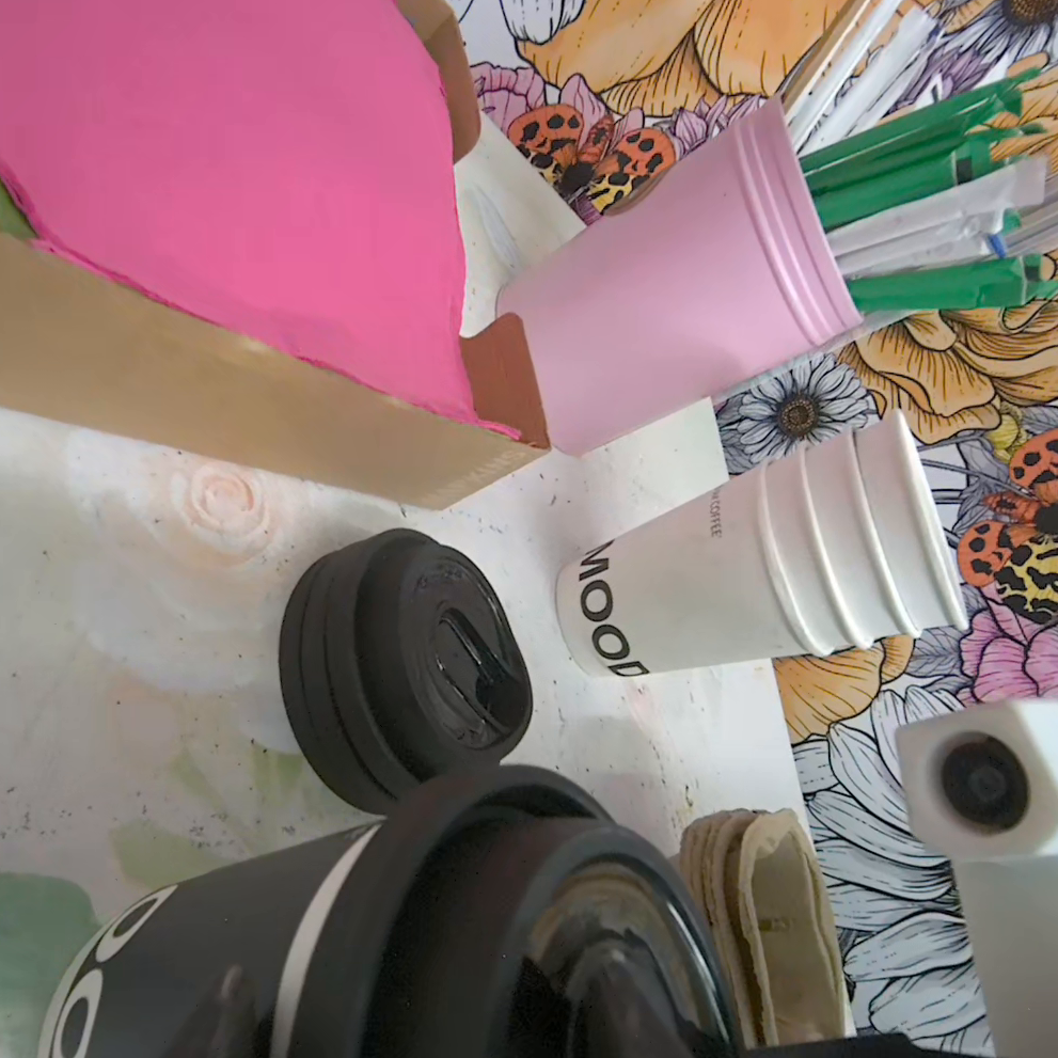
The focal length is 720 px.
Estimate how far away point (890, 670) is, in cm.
66.2
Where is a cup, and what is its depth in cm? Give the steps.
Pixel: (806, 559)
Endpoints: (719, 487), (779, 656)
Apparent size = √((779 − 719)² + (656 − 487)²) = 179 px
Physical size ≈ 7.4 cm
Depth = focal length × physical size ÷ apparent size = 720 × 7.4 ÷ 179 = 29.8 cm
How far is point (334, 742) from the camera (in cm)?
21.3
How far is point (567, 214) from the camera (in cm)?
51.9
